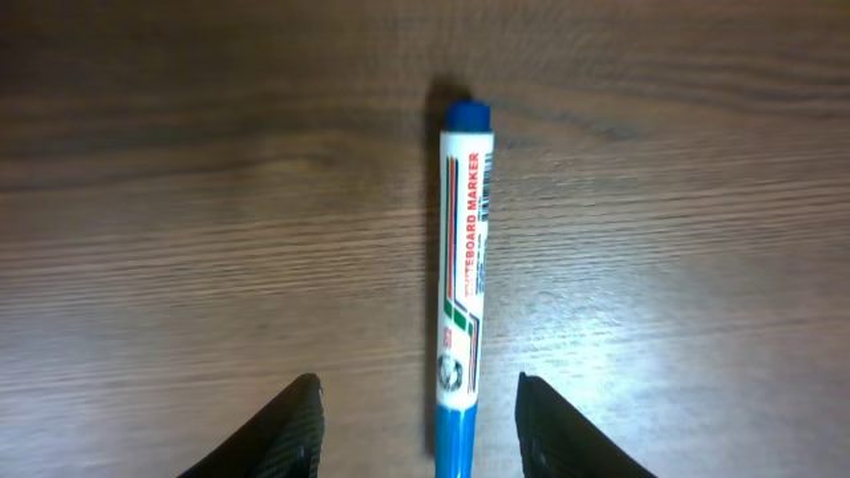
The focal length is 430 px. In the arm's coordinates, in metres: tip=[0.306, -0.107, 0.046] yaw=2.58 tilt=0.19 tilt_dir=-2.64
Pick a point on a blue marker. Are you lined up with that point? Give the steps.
Blue marker: pixel (462, 266)
Going straight down, the gripper lands at: (405, 293)
Gap right in the image ≈ 0.017 m
Gap up in the image ≈ 0.016 m
Image right, in the arm's axes = (cos(yaw), sin(yaw)) = (cos(2.58), sin(2.58)) = (-0.846, 0.533)
Image up, in the arm's axes = (-sin(yaw), cos(yaw)) = (-0.533, -0.846)
Move = gap right × image right + gap up × image up = 0.017 × (-0.846, 0.533) + 0.016 × (-0.533, -0.846) = (-0.023, -0.004) m
Goal = tip + move = (0.306, -0.107) + (-0.023, -0.004) = (0.283, -0.111) m
Distance to move = √((-0.023)² + (-0.004)²) = 0.023 m
Lined up (within 0.02 m)? 0.023 ≥ 0.02, so no
